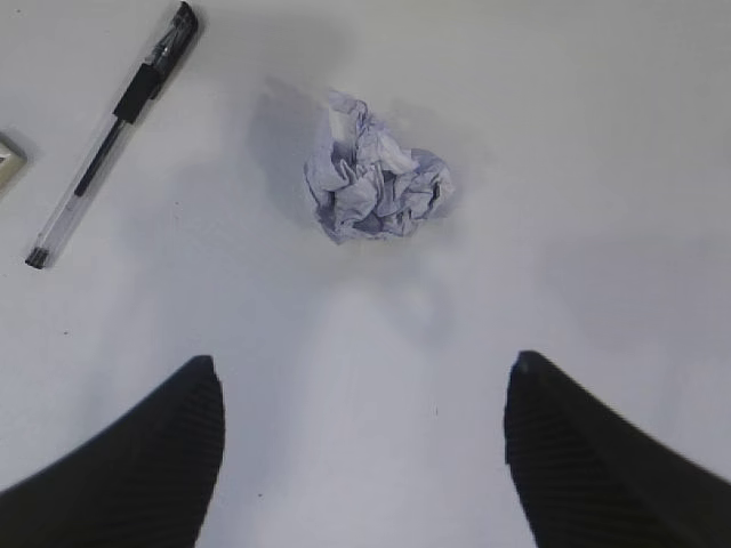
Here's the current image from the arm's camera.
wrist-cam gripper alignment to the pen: 9.3 cm to the left / 4.8 cm up
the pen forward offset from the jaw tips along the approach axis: 20.1 cm
